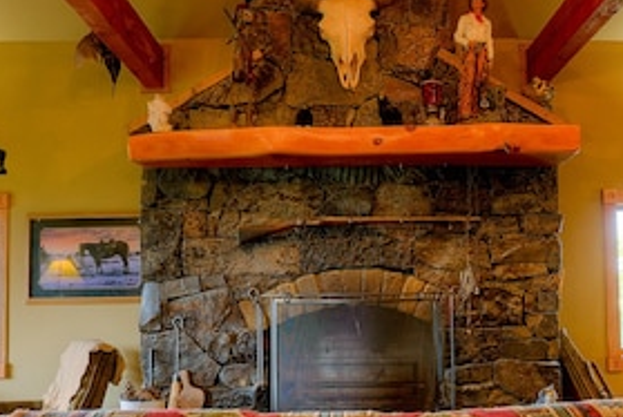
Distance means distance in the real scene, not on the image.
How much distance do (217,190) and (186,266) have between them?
0.49m

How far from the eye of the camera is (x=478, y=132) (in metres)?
3.70

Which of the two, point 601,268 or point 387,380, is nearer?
point 387,380

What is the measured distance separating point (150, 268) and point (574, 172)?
9.85 ft

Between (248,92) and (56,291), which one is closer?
(248,92)

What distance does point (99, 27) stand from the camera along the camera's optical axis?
12.9 feet

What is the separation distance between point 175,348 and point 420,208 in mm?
1673

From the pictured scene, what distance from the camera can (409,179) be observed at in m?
4.07

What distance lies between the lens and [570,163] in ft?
15.8

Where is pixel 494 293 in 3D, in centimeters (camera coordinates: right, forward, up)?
(109, 397, -51)

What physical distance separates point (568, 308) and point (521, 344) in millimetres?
963

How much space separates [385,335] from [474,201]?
96 cm

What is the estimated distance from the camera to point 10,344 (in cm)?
483

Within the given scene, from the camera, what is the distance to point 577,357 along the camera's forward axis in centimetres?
394

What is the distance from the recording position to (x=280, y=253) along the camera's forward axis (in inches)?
159

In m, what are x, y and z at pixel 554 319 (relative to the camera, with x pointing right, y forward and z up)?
(1.45, 3.93, -0.67)

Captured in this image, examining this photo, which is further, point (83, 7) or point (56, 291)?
point (56, 291)

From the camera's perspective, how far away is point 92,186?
4945 millimetres

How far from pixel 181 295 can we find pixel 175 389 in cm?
56

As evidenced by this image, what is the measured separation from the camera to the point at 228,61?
4.96 m

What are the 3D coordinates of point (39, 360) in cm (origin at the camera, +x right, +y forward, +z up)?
(-190, 481, -108)
